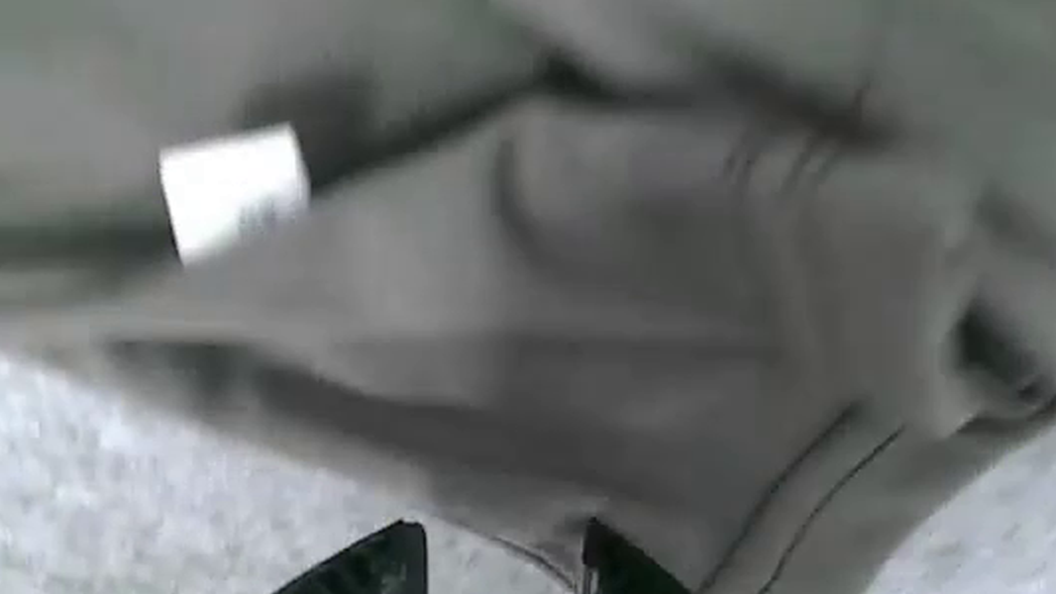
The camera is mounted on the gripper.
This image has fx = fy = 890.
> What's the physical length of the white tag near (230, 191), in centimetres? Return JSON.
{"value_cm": 2.3}
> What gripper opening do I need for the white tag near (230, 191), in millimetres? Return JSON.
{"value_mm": 14}
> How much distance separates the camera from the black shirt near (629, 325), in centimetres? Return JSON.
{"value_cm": 14.0}
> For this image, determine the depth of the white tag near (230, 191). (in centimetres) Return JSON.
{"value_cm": 13.5}
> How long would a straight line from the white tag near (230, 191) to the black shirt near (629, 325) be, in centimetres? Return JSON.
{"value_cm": 6.4}
